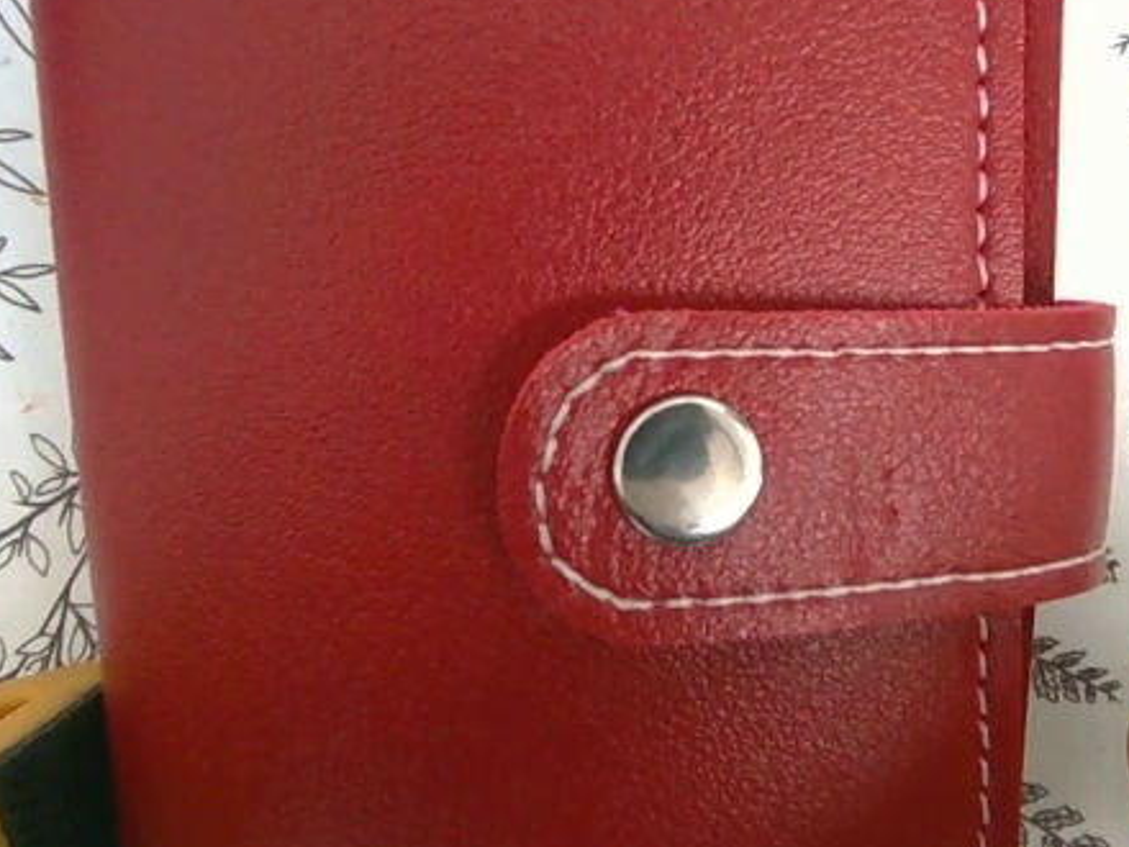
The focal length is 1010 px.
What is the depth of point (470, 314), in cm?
6.6
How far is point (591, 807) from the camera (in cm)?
7.0
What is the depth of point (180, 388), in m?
0.067
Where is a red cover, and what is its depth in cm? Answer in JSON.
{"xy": [522, 80], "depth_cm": 6.5}
